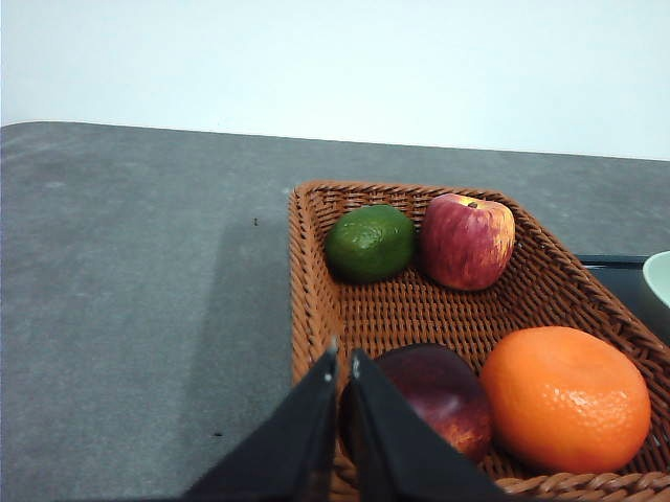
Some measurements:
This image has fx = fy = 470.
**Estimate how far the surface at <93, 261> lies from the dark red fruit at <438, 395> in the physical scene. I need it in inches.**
roughly 12.1 inches

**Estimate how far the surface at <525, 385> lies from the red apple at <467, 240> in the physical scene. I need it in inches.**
roughly 5.4 inches

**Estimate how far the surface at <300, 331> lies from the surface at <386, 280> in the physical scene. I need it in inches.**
roughly 6.1 inches

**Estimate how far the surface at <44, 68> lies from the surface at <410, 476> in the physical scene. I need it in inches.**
roughly 29.4 inches

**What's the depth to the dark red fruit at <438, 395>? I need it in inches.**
roughly 8.0 inches

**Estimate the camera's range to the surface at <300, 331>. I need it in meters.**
roughly 0.235 meters

